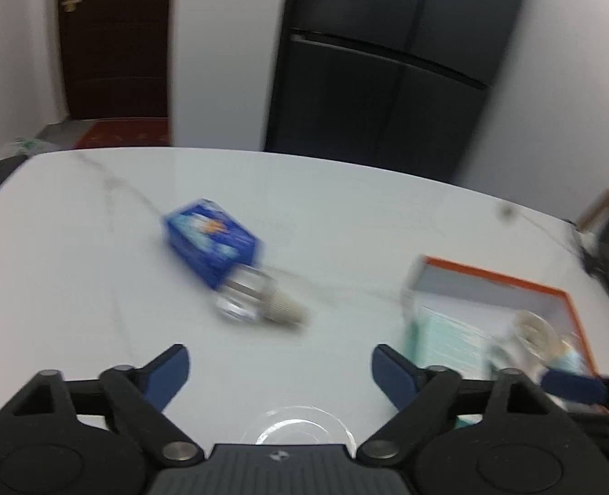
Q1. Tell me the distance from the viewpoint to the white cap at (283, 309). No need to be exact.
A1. 28 centimetres.

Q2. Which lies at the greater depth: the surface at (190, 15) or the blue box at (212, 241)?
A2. The surface at (190, 15).

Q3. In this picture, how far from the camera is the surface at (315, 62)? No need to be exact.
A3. 105 centimetres.

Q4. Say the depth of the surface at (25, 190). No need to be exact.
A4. 35 centimetres.

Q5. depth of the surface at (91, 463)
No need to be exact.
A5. 4 centimetres.

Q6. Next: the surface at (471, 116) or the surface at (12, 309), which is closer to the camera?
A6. The surface at (12, 309).

